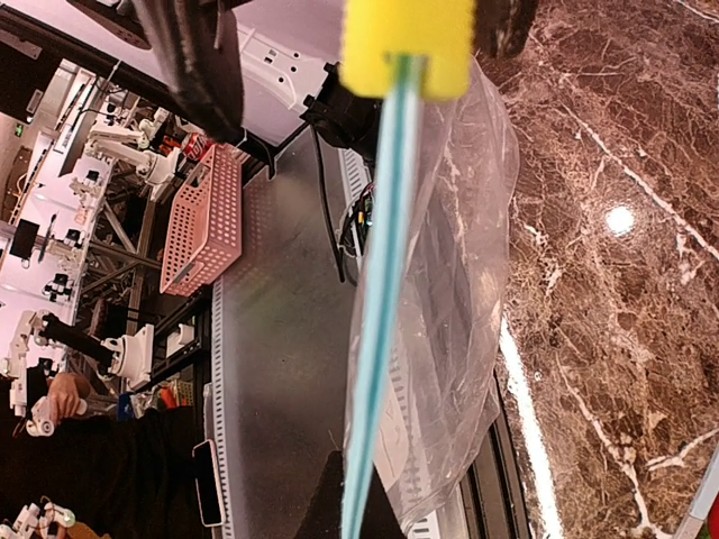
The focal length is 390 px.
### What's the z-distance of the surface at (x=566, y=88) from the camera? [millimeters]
349

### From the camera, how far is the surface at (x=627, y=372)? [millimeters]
245

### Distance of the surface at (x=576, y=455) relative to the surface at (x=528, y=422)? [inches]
2.1

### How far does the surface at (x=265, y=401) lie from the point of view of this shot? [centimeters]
53.2

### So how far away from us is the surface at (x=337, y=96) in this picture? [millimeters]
395

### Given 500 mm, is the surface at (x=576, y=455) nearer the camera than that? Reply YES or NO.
YES

